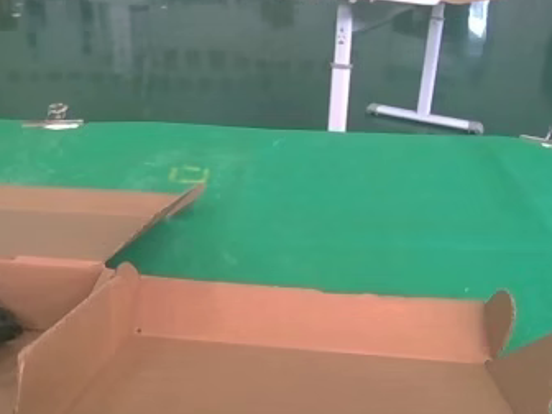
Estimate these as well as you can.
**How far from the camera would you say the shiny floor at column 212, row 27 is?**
Somewhere near 398.7 cm.

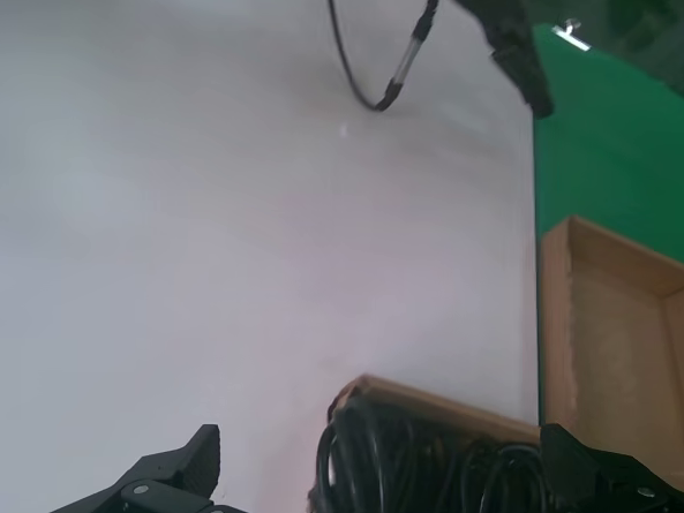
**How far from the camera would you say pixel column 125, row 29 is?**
Somewhere near 45.3 cm.

